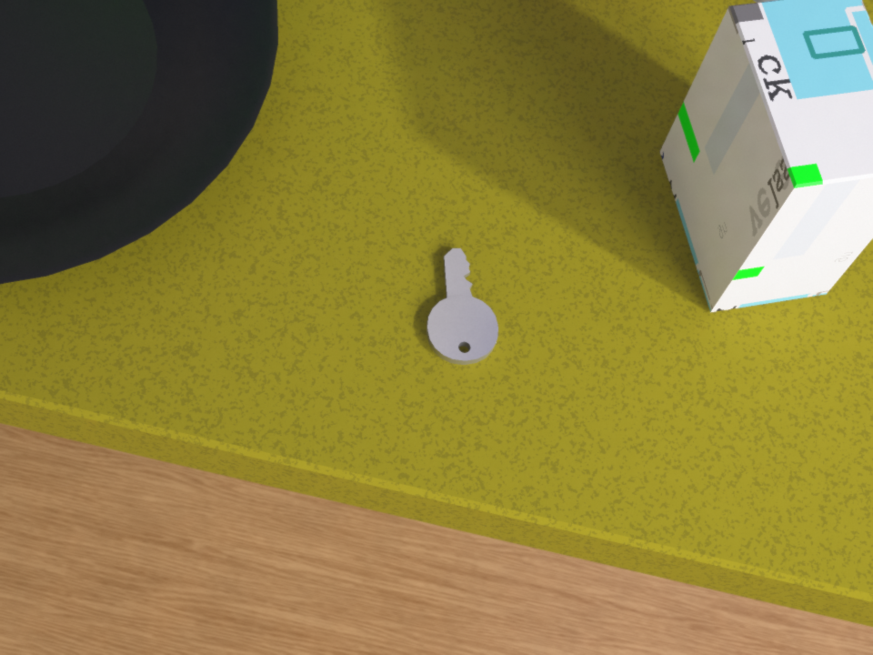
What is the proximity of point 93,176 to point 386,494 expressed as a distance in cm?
14.5

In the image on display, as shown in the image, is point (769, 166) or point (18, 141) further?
point (18, 141)

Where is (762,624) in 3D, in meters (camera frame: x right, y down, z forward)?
(0.332, 0.302, 1.405)

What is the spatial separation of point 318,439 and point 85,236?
0.322 feet

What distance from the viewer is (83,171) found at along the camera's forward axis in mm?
465

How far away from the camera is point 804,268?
453 millimetres

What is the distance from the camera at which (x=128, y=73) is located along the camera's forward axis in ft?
1.58

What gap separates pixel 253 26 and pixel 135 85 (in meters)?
0.05

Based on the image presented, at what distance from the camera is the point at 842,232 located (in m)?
0.43

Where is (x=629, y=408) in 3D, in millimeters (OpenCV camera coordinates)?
(64, 27, 455)

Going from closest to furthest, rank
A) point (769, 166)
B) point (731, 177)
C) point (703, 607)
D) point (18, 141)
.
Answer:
point (769, 166) < point (731, 177) < point (18, 141) < point (703, 607)

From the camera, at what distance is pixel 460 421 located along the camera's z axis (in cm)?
44.7

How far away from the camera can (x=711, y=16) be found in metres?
0.52

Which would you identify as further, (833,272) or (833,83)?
(833,272)

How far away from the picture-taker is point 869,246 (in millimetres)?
490

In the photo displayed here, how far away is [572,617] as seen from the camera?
4.555 feet

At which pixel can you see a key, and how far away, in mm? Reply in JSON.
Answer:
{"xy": [461, 317], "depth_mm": 458}

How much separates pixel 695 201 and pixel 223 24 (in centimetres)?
17.5
